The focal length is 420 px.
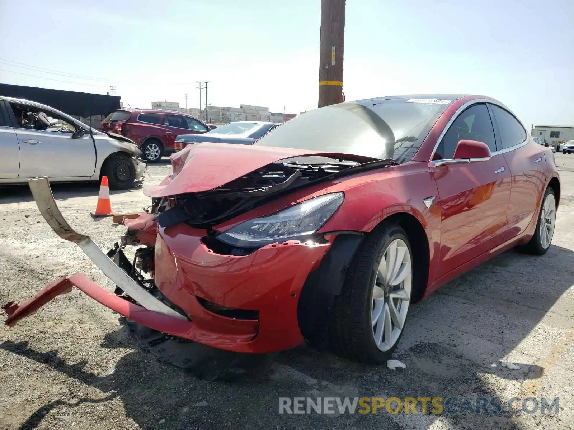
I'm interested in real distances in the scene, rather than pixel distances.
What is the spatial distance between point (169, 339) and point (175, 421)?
599mm

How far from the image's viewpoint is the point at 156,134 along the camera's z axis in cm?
1325

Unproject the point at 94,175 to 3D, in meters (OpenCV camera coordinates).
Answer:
(-3.44, -0.70, 7.48)

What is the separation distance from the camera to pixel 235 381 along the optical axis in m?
2.03

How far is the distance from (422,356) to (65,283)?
2072 mm

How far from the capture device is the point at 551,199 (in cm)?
440

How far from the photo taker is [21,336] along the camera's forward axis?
246 cm

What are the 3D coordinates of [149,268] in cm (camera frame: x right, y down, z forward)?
(-90, 35, 275)

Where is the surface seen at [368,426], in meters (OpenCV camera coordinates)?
(0.35, 0.91, 1.78)

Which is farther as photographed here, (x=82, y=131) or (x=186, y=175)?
(x=82, y=131)

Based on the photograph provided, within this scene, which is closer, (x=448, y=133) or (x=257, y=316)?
(x=257, y=316)

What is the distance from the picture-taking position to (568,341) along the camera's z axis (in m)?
2.55

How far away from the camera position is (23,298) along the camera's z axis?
9.69ft

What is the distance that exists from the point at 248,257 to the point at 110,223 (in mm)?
3958

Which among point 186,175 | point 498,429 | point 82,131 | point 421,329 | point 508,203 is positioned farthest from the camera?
point 82,131

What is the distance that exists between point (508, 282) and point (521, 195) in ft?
2.48

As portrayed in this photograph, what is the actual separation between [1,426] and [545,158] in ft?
15.4

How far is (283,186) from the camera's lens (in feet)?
6.59

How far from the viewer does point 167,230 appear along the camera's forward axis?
217cm

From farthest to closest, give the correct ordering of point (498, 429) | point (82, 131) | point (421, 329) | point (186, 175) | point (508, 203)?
1. point (82, 131)
2. point (508, 203)
3. point (421, 329)
4. point (186, 175)
5. point (498, 429)

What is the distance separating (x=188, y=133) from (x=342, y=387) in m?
12.5

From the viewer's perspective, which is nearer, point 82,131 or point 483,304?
point 483,304

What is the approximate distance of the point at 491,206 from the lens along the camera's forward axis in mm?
3107
